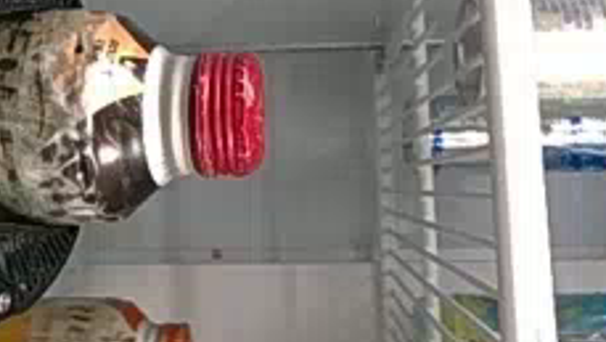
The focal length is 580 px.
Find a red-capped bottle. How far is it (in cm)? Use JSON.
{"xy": [30, 117], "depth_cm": 14.0}
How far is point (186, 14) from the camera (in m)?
0.420
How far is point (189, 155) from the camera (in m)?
0.152
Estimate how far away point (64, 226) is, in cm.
16.5
